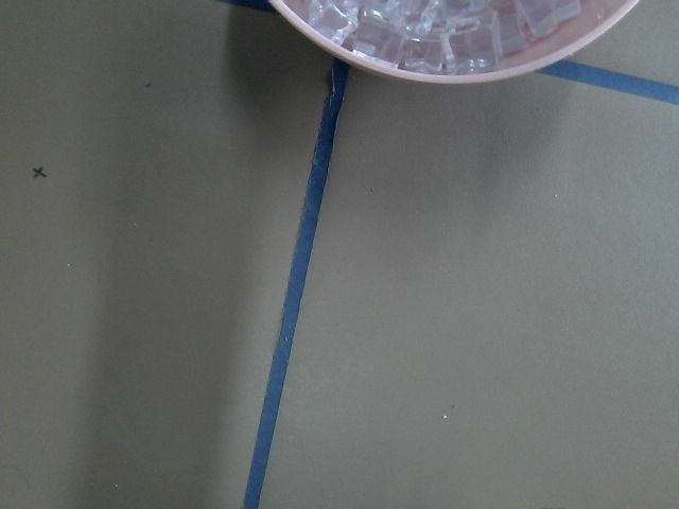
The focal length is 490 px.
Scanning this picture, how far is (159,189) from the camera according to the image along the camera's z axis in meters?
0.30

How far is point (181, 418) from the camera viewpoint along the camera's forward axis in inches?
12.54

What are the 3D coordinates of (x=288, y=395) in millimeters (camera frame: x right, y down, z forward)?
(-34, 92, 318)

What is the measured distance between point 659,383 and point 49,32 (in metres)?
0.44

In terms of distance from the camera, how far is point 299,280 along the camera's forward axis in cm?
30.8

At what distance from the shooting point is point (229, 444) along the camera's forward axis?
32.1 centimetres

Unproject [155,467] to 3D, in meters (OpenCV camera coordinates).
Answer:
(-0.122, 0.141, 0.322)

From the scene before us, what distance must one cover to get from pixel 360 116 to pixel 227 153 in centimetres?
8.3

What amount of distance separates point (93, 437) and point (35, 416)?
40 millimetres

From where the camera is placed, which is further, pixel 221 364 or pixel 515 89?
pixel 221 364

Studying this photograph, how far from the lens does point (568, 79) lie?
0.29 meters

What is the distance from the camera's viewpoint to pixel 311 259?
1.005 feet

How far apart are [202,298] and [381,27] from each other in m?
0.19

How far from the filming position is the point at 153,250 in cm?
30.5

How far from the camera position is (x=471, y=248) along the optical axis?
1.004 feet

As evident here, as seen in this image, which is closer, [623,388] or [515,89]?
[515,89]

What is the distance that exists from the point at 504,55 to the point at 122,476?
0.34m

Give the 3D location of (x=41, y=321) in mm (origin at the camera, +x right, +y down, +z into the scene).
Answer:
(-189, 44, 310)

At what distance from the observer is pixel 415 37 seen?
234 millimetres

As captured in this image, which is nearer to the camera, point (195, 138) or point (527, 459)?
point (195, 138)

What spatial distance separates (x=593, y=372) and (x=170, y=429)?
0.28 metres
